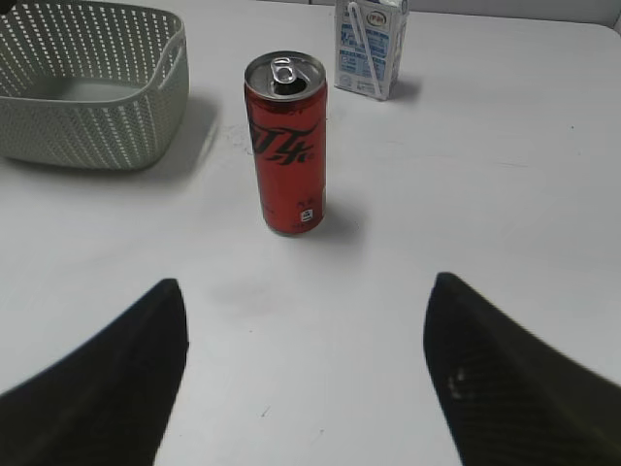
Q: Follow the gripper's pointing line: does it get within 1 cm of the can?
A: No
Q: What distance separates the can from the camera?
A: 34.4 cm
